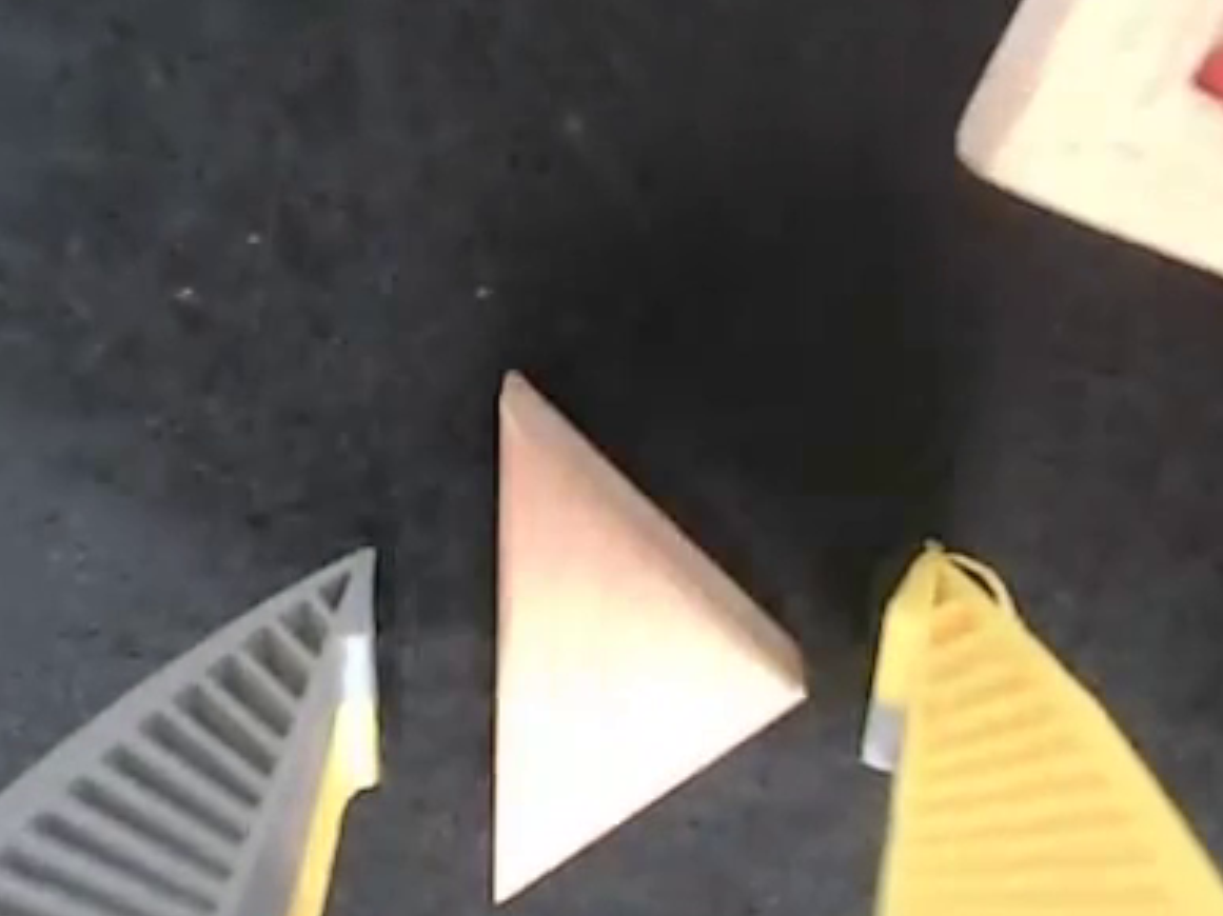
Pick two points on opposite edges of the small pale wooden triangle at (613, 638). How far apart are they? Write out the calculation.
True size ≈ 2.4 cm
Edges: (500, 637), (790, 642)
Size in the image = √((790 - 500)² + (642 - 637)²) = 290 px
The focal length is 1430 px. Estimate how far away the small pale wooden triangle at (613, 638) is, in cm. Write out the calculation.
Depth = focal length · true size / size in the image = 1430 · 2.4 / 290 = 11.8 cm
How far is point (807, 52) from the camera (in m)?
0.100
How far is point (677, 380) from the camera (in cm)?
11.2
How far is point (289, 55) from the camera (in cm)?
10.2
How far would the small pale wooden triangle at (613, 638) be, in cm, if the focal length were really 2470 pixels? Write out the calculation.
Depth = focal length · true size / size in the image = 2470 · 2.4 / 290 = 20.4 cm
